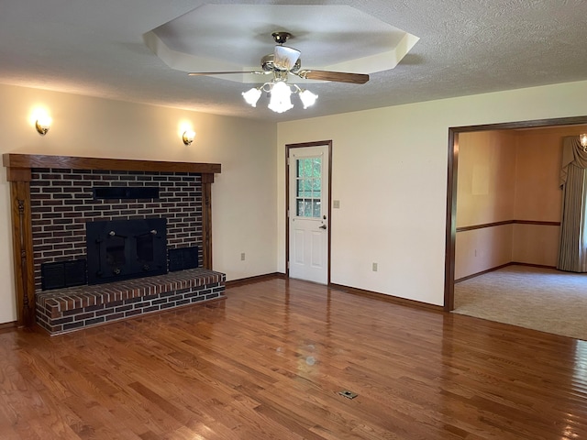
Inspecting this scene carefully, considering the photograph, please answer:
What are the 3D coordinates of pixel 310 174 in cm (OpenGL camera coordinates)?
(25, 67, -630)

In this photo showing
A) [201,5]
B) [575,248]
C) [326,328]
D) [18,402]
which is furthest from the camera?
[575,248]

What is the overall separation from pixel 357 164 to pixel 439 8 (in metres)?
3.38

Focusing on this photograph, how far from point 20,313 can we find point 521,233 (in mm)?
7920

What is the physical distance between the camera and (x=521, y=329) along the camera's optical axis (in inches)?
169

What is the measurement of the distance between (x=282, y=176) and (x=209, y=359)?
3.70m

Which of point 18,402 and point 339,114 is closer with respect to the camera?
point 18,402

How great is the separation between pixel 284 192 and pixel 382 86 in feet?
9.35

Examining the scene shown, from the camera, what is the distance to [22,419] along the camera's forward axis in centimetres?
262

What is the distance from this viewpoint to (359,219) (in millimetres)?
5691

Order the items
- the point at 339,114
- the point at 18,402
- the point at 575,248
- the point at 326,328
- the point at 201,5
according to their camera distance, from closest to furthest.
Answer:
the point at 201,5, the point at 18,402, the point at 326,328, the point at 339,114, the point at 575,248

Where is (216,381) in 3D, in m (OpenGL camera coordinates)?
(-0.56, -1.19, -3.12)

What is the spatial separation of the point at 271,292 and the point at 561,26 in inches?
168

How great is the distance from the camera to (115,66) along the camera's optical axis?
3.45 metres

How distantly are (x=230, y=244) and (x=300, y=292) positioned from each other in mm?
1245

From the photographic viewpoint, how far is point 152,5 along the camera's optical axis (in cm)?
227

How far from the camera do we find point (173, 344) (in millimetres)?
3848

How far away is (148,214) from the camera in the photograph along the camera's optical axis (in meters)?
5.20

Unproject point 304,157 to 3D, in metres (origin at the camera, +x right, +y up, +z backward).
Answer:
(0.16, 0.94, -6.35)

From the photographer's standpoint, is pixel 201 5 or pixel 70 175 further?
pixel 70 175

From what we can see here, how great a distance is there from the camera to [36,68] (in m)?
3.52

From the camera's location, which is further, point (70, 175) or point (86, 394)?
point (70, 175)

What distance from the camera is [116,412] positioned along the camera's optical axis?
270cm
